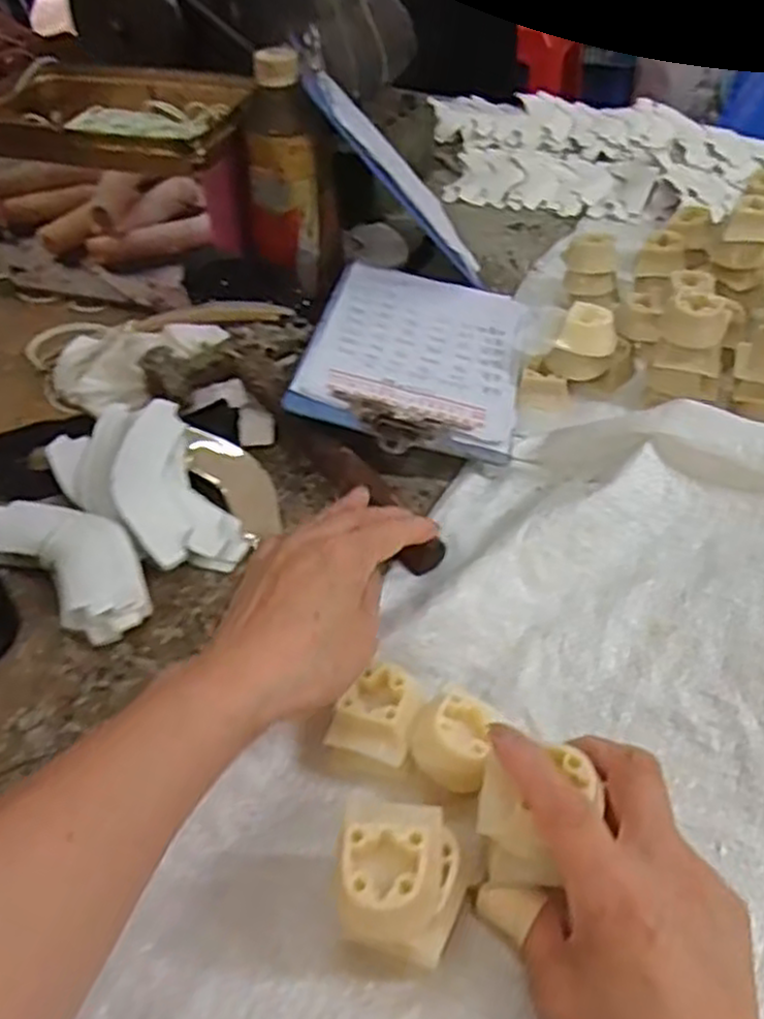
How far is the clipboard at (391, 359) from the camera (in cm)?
56.3
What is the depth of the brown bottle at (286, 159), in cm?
60.1
